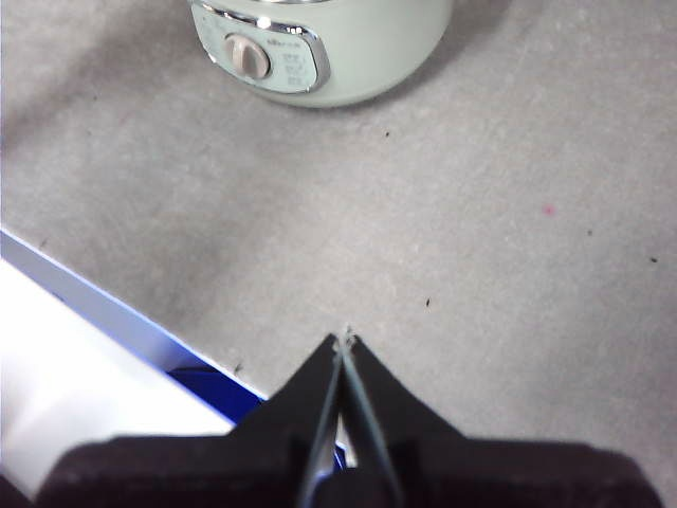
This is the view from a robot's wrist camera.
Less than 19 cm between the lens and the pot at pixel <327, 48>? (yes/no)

no

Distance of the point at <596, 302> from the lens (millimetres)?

378 mm

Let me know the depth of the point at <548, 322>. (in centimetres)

37.6 cm

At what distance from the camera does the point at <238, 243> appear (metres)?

0.420 m

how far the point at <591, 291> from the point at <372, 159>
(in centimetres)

21.5 cm

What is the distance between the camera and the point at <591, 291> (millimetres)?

381 mm

